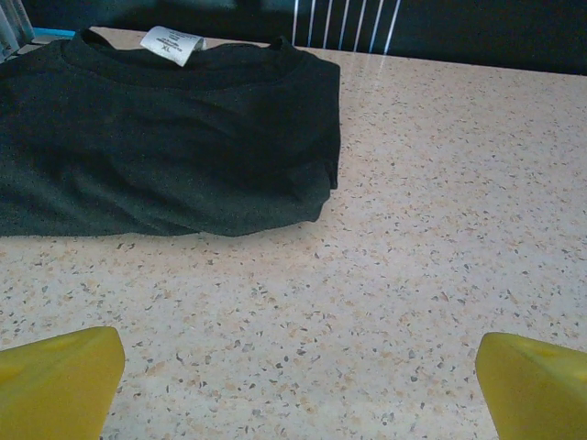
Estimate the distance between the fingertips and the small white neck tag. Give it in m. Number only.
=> 0.222
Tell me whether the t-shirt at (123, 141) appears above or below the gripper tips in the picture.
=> above
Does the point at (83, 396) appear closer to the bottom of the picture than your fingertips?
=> yes
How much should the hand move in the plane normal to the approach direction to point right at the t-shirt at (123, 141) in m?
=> left: 0.101, up: 0.021
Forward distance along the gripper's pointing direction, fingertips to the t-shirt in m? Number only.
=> 0.131
